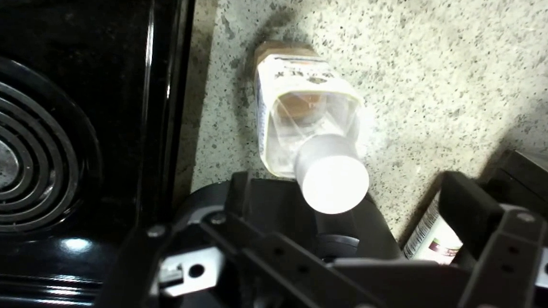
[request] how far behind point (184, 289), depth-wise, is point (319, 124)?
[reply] 68mm.
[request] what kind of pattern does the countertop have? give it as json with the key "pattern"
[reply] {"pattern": "speckled"}
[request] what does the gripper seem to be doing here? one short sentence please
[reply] it seems to be picking up or placing a clear bottle on the counter.
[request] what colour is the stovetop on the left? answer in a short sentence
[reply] the stovetop is black.
